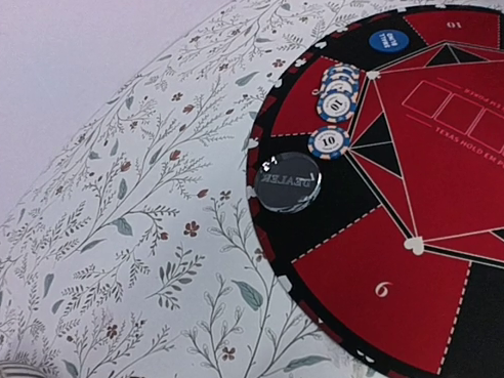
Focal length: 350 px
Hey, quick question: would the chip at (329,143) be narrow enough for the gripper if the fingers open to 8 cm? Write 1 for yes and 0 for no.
1
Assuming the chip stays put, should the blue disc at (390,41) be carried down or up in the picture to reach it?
down
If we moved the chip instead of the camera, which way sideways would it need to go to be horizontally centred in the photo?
left
